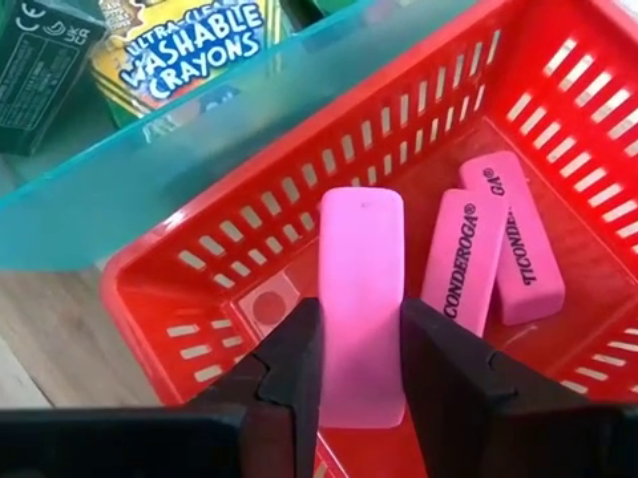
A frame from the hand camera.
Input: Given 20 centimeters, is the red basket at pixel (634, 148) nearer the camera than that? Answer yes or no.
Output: Yes
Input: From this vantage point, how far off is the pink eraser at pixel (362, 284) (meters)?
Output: 0.102
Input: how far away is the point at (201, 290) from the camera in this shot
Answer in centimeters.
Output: 13.6
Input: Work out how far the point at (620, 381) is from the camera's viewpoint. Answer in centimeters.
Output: 11.6
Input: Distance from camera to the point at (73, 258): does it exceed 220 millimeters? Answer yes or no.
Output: No
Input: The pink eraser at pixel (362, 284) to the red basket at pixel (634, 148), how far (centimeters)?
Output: 9.3
